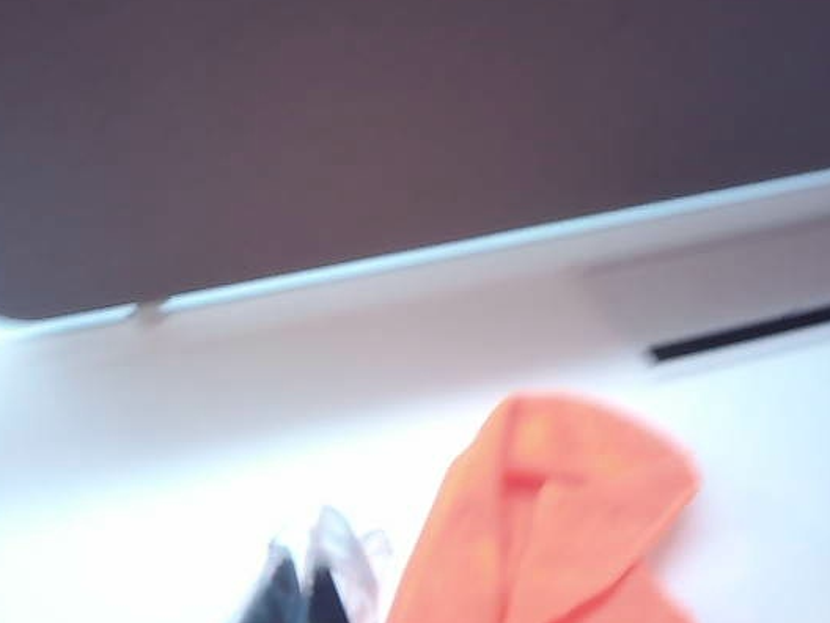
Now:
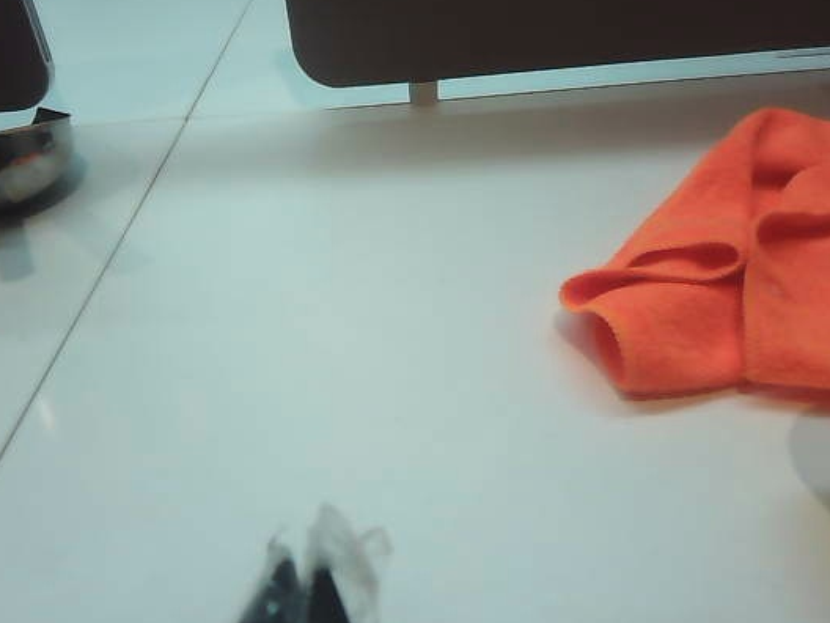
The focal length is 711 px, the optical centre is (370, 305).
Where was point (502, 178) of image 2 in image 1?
[250, 480]
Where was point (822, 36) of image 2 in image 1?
[567, 207]
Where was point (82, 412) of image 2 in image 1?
out of view
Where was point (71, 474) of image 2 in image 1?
out of view
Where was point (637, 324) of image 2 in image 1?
out of view
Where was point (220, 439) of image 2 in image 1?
out of view
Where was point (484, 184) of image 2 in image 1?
[230, 498]
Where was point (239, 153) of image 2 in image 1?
out of view
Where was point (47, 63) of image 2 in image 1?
out of view
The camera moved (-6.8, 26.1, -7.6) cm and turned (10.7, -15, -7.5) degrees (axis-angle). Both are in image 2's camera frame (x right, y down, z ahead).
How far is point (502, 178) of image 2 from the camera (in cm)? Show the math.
Same point in image 1: (250, 480)
Lens distortion: small
Corrected for the turn = (250, 480) rotated by (-10.7, 15, 7.5) degrees = (404, 620)
Shift in y = 620 - 178 = 442 px
Pixels from centre = 620 - 305 = 315 px
Depth = (focal length * move down - pixels from centre * move ahead) / shift = (711 * 26.1 - 315 * (-7.6)) / 442 = (18557.1 - (-2394)) / 442 = 20951.1 / 442 = 47.4 cm
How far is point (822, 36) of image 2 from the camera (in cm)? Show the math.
Same point in image 1: (567, 207)
Lens distortion: small
Corrected for the turn = (567, 207) rotated by (-10.7, 15, 7.5) degrees = (791, 380)
Shift in y = 380 - 36 = 344 px
Pixels from centre = 380 - 305 = 75 px
Depth = (focal length * move down - pixels from centre * move ahead) / shift = (711 * 26.1 - 75 * (-7.6)) / 344 = (18557.1 - (-570)) / 344 = 19127.1 / 344 = 55.6 cm
